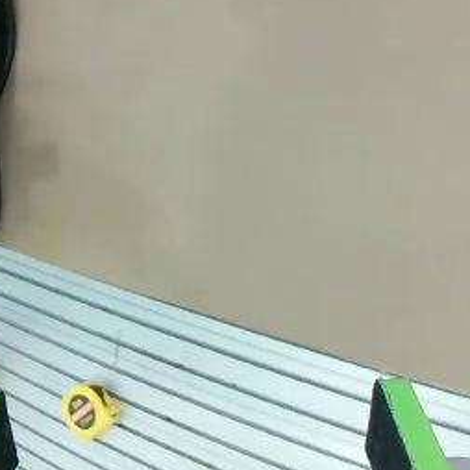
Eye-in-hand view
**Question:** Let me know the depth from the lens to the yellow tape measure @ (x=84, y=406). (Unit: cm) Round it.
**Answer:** 70

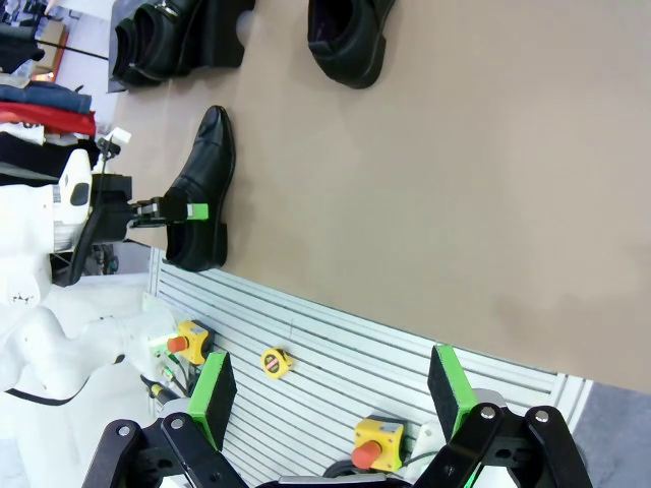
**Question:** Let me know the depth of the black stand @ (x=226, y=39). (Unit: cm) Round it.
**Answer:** 53

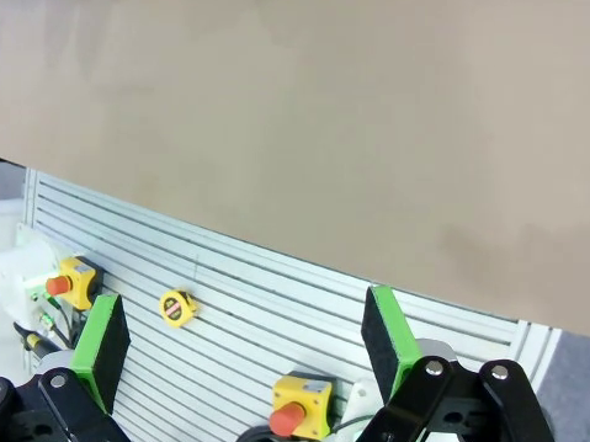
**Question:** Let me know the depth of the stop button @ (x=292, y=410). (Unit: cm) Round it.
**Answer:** 52

